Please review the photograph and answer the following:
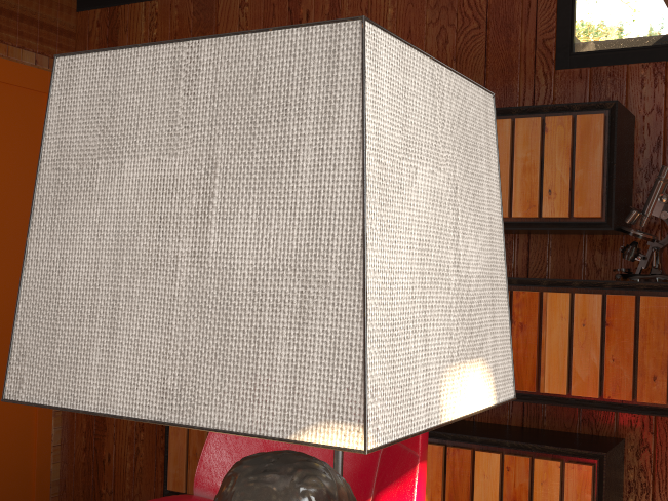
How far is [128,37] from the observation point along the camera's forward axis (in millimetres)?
4055

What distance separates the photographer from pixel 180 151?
64 cm

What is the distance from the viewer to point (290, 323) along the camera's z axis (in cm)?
59

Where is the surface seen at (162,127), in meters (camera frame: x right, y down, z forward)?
(-0.12, -0.09, 0.66)

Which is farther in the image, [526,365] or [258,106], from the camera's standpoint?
[526,365]

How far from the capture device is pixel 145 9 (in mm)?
4015

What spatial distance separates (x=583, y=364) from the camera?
2780 millimetres

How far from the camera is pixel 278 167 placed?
1.99 ft

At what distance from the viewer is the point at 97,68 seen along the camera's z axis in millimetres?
691

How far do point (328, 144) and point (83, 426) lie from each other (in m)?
3.79

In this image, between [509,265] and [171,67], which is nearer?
[171,67]

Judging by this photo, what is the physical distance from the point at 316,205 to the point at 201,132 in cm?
11

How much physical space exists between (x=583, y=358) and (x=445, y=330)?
2215 mm

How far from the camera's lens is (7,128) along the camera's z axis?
3.87m

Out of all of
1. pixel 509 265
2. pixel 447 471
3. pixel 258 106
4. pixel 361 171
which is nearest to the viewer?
pixel 361 171

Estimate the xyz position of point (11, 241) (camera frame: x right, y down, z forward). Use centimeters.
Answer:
(-141, -4, 390)

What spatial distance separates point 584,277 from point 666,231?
0.30 m

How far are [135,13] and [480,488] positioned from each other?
252 cm

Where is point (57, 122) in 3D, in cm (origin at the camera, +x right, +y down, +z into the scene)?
(-22, -10, 70)

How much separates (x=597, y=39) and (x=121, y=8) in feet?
6.90

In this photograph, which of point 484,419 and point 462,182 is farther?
point 484,419

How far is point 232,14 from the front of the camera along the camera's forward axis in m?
3.80

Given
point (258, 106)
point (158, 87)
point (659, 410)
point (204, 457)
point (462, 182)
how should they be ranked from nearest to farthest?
1. point (258, 106)
2. point (158, 87)
3. point (462, 182)
4. point (204, 457)
5. point (659, 410)
